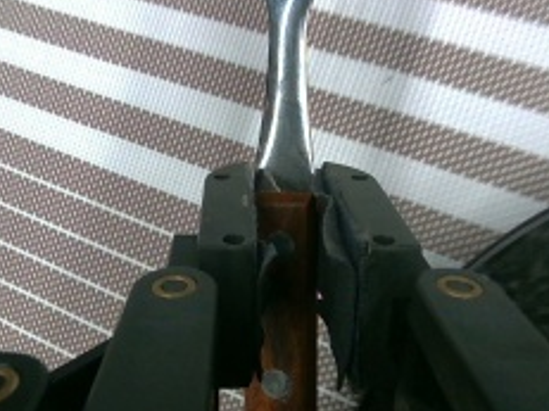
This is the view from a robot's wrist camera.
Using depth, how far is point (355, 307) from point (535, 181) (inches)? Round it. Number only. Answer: 3
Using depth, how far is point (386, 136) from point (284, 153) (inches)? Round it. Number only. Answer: 2
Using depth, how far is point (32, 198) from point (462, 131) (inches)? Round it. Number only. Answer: 6
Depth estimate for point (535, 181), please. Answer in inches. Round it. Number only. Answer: 6
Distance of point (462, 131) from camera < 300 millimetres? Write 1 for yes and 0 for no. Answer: 1
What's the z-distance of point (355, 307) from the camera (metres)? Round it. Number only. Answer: 0.08
